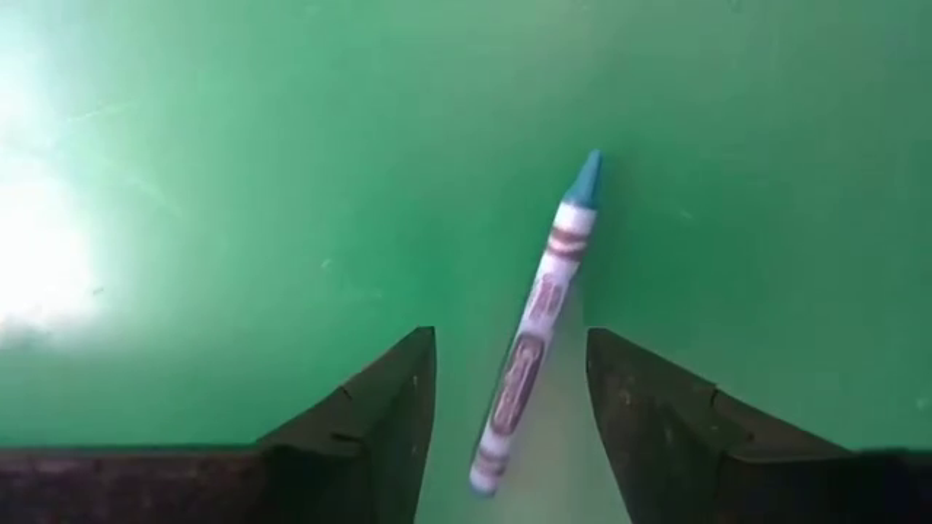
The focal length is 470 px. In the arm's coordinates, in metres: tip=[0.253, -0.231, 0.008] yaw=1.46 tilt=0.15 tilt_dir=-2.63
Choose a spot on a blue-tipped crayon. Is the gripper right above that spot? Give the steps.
Blue-tipped crayon: pixel (532, 328)
Where the gripper would land: (513, 343)
Gap right in the image ≈ 0.005 m
Gap up in the image ≈ 0.005 m
Image right, in the arm's axes = (cos(yaw), sin(yaw)) = (cos(1.46), sin(1.46)) = (0.111, 0.994)
Image up, in the arm's axes = (-sin(yaw), cos(yaw)) = (-0.994, 0.111)
Move = gap right × image right + gap up × image up = 0.005 × (0.111, 0.994) + 0.005 × (-0.994, 0.111) = (-0.004, 0.006) m
New position = tip + move = (0.253, -0.231) + (-0.004, 0.006) = (0.249, -0.225) m
Distance to move = √((-0.004)² + 0.006²) = 0.007 m
Lined up (within 0.02 m)? 0.007 < 0.02, so yes
